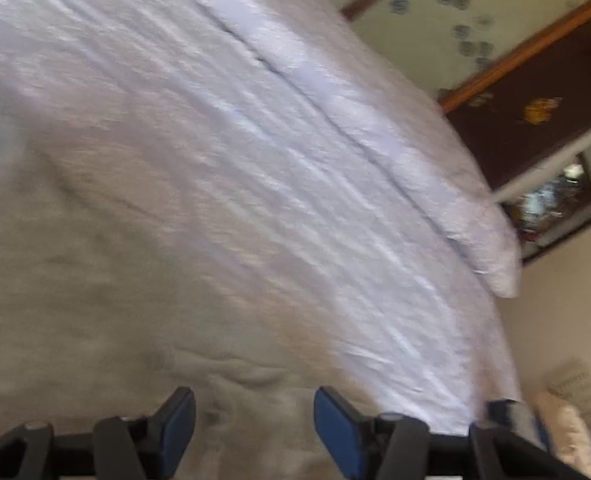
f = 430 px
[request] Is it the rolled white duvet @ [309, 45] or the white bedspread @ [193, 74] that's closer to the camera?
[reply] Pretty sure it's the white bedspread.
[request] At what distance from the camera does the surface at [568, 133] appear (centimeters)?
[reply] That's 246.4 centimeters.
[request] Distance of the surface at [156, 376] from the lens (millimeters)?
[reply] Estimated at 205 millimeters.
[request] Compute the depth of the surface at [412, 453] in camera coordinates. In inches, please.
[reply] Roughly 3.1 inches from the viewpoint.
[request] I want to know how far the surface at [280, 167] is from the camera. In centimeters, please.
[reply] Looks like 53.1 centimeters.
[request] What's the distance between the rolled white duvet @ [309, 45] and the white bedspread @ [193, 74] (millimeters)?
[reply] roughly 338 millimeters
